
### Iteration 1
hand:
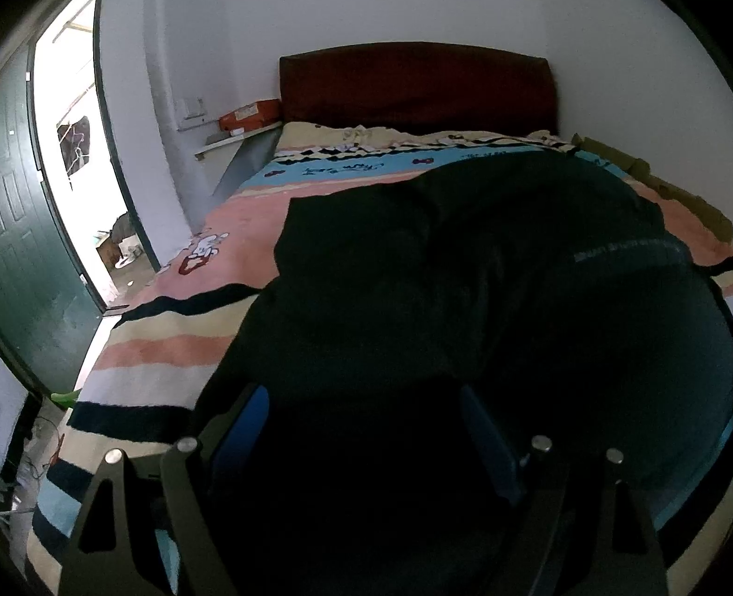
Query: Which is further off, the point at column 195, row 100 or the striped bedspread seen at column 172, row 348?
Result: the point at column 195, row 100
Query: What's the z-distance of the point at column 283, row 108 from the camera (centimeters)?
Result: 114.5 centimetres

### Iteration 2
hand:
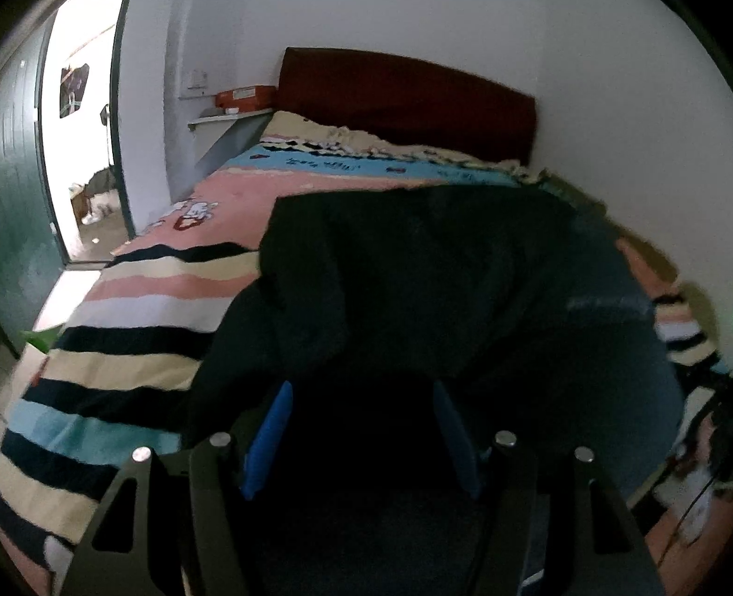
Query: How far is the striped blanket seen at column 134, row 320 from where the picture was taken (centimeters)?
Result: 24.2 centimetres

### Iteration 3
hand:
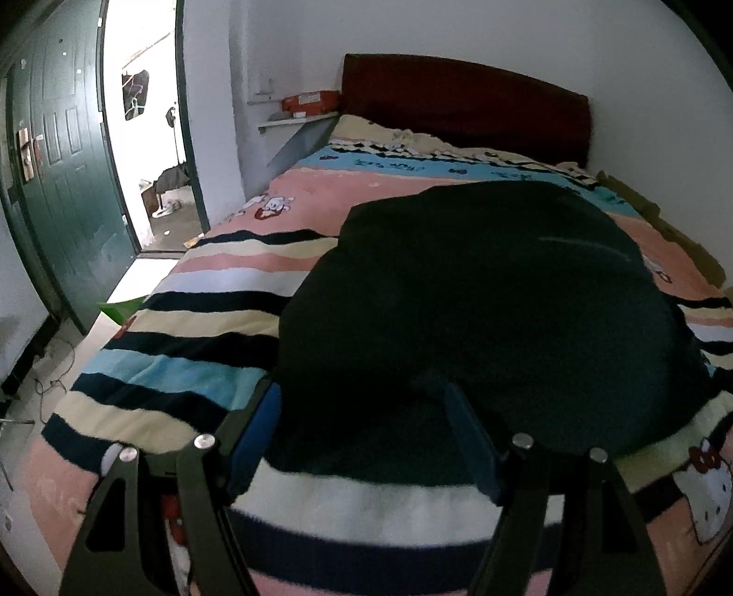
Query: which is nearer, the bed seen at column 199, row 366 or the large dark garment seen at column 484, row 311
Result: the large dark garment
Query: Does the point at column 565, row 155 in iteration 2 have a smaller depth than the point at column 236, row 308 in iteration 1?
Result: no

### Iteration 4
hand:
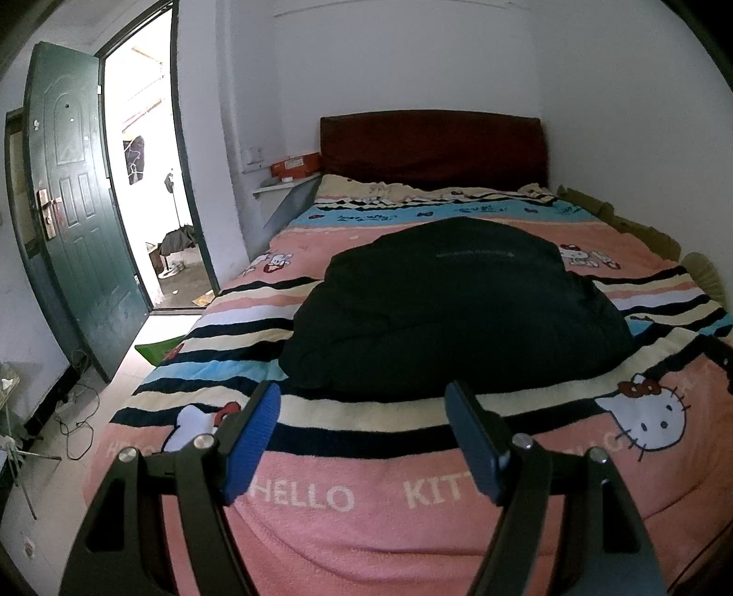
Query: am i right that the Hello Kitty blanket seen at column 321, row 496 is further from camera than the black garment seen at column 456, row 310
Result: no
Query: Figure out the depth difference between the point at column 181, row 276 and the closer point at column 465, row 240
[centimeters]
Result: 182.1 centimetres
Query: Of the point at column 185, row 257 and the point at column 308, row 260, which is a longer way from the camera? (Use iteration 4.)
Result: the point at column 185, row 257
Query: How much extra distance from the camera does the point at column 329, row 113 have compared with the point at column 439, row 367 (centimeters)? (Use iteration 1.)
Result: 103.2 centimetres
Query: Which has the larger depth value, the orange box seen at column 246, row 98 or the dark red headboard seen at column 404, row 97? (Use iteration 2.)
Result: the dark red headboard
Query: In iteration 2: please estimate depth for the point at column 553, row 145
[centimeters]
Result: 118.8 centimetres
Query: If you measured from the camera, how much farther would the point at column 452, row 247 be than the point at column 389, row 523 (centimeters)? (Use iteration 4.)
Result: 21.9 centimetres
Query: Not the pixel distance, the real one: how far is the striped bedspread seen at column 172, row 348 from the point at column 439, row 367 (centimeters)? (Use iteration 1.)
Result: 26.7 centimetres
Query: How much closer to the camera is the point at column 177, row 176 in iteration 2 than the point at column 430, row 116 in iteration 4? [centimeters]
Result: 53.0 centimetres
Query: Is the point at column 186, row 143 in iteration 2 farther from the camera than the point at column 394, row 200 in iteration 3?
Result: yes
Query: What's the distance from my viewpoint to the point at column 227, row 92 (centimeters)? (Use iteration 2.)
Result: 98.9 centimetres
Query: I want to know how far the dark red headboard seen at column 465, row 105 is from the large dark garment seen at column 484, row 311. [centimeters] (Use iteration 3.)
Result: 151.3 centimetres
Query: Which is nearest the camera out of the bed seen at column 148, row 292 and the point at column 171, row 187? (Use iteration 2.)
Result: the bed seen at column 148, row 292
